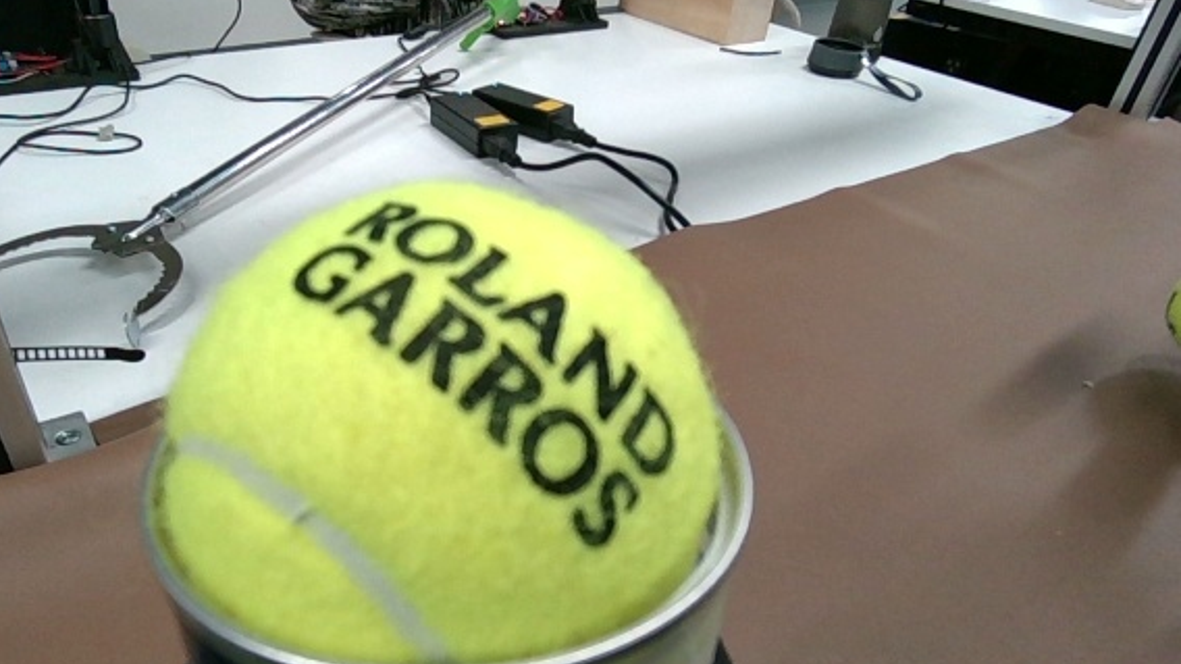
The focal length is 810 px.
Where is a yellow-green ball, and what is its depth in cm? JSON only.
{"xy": [439, 454], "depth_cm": 7.6}
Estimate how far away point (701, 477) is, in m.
0.088
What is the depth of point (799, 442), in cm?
42.8
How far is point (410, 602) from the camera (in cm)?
7.7
